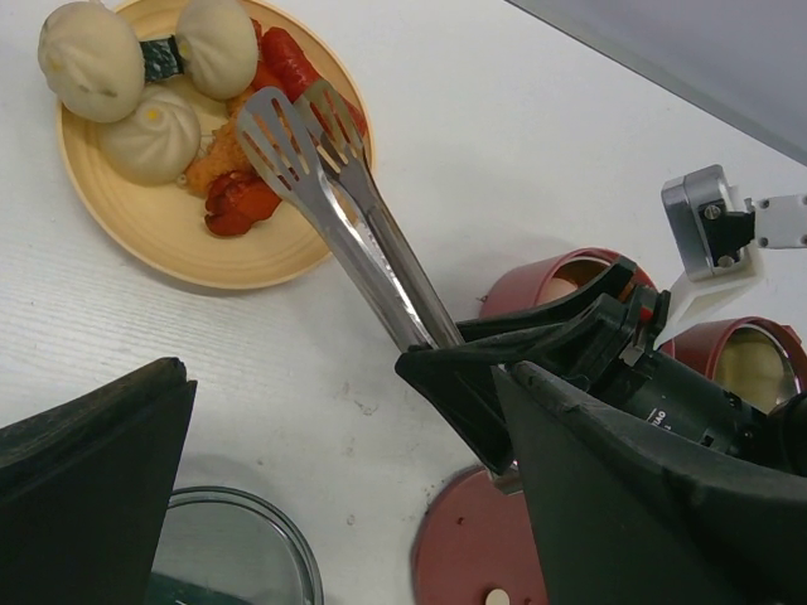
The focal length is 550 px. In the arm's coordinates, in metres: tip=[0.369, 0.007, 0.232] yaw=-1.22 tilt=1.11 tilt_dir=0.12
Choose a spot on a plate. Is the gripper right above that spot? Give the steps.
Plate: at (150, 217)
Going straight down, the gripper lands at: (213, 389)
Offset right in the image ≈ -0.047 m
Offset up in the image ≈ 0.105 m
Image right, in the arm's axes = (cos(yaw), sin(yaw)) = (cos(-1.22), sin(-1.22)) = (0.344, -0.939)
Image up, in the arm's axes = (-sin(yaw), cos(yaw)) = (0.939, 0.344)
Move = offset right · image right + offset up · image up = -0.047 · (0.344, -0.939) + 0.105 · (0.939, 0.344) = (0.082, 0.080) m
Goal = tip + move = (0.369, 0.007) + (0.082, 0.080) = (0.451, 0.087) m
Distance to move = √(0.082² + 0.080²) = 0.115 m
Lined up (within 0.02 m)? 0.115 ≥ 0.02, so no
